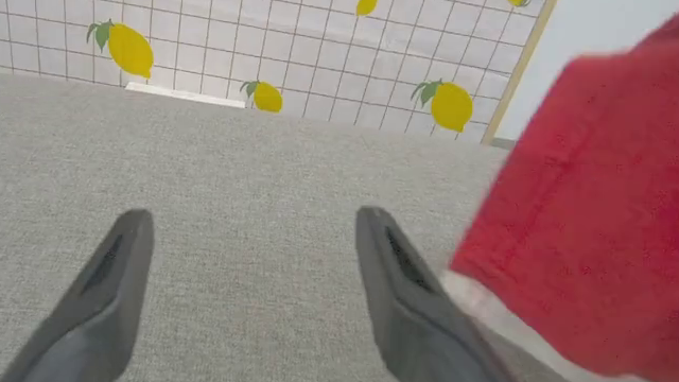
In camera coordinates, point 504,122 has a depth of 1.234 metres.
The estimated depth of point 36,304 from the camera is 0.213 metres.
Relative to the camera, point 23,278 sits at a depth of 0.222 metres.
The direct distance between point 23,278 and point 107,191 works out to 0.080 metres.
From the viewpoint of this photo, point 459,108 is 1.015 metres away.
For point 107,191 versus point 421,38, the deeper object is point 421,38.
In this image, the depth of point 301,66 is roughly 0.930 metres.
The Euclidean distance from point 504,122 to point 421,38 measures 0.389 metres.
